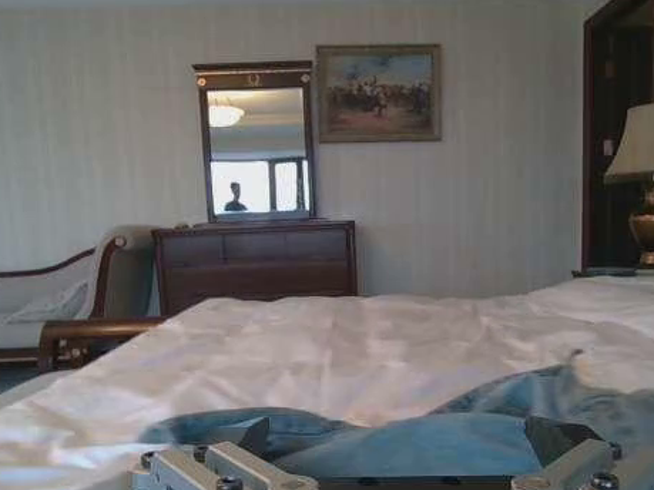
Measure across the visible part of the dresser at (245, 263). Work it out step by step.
Actual span: about 114.1 cm
Edges: (158, 272), (355, 252)
Apparent span = sqrt((355 - 158)^2 + (272 - 252)^2) = 198 px
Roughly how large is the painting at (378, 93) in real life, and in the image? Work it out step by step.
Actual span: about 76.8 cm
Edges: (320, 94), (438, 92)
Apparent span = sqrt((438 - 320)^2 + (94 - 92)^2) = 118 px
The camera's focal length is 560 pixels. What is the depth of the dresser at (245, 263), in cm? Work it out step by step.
Distance from the camera = focal length * actual span / apparent span = 560 * 114.1 / 198 = 322.7 cm
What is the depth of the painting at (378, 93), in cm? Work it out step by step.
Distance from the camera = focal length * actual span / apparent span = 560 * 76.8 / 118 = 364.5 cm
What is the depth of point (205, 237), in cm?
322.3
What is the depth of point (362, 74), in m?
3.612
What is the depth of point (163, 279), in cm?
323.7
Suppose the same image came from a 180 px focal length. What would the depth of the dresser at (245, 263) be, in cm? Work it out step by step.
Distance from the camera = focal length * actual span / apparent span = 180 * 114.1 / 198 = 103.7 cm
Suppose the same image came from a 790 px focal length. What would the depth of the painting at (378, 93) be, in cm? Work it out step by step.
Distance from the camera = focal length * actual span / apparent span = 790 * 76.8 / 118 = 514.2 cm
